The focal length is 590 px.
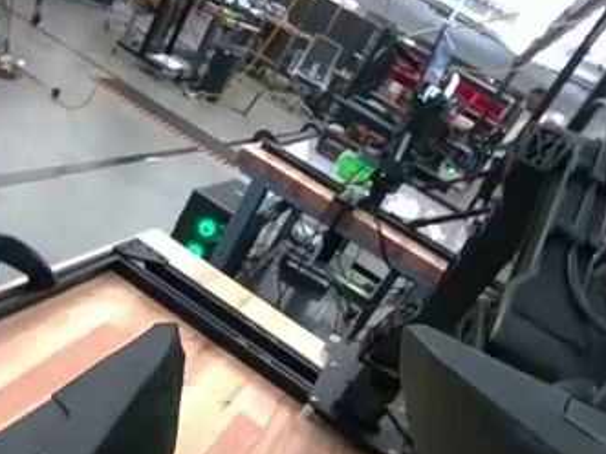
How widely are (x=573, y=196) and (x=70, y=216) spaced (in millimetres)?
2652

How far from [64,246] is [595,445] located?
104.85 inches

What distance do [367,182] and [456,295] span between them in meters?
1.43

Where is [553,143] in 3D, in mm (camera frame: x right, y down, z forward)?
(209, -69, 522)

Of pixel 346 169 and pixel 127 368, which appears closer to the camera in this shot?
pixel 127 368

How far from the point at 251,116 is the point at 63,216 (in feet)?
11.61

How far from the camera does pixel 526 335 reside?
38.0cm

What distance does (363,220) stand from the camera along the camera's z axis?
1780mm

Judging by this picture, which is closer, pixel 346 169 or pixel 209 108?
pixel 346 169

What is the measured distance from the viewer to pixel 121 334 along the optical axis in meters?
0.66

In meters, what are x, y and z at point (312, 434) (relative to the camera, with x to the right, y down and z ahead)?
(0.010, 0.243, 0.686)

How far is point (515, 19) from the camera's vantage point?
5219 millimetres

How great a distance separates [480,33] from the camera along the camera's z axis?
207.92 inches

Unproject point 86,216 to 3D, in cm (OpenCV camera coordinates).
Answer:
(-107.2, -5.0, 285.3)

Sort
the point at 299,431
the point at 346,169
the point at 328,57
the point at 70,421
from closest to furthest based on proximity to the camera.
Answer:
the point at 70,421
the point at 299,431
the point at 346,169
the point at 328,57

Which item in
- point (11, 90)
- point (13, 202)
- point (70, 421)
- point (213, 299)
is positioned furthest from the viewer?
point (11, 90)

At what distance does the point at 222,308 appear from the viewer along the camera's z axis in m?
0.80

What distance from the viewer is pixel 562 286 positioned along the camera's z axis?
0.41m

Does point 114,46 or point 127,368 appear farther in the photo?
point 114,46

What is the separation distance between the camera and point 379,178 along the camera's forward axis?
194.9 cm

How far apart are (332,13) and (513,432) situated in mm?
5864

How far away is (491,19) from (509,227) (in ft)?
16.98

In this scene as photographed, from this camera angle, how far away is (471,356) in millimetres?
92
